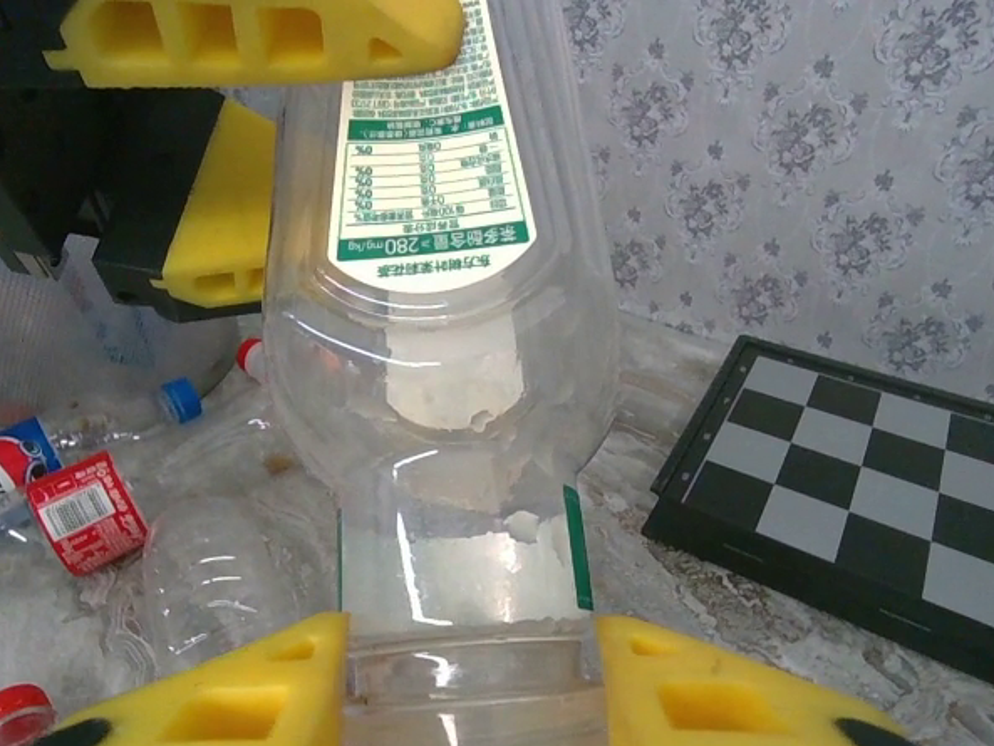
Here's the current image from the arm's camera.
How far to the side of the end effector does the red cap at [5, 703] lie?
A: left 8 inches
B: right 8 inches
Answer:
A
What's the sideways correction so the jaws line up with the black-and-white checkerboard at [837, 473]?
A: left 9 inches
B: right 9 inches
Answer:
B
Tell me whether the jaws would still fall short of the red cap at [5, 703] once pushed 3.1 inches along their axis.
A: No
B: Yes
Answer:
B
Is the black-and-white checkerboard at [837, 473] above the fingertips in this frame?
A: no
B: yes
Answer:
B
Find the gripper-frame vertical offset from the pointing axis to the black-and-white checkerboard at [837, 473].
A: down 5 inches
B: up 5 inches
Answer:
A
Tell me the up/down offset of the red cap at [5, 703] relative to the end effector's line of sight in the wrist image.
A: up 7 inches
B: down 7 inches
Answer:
B
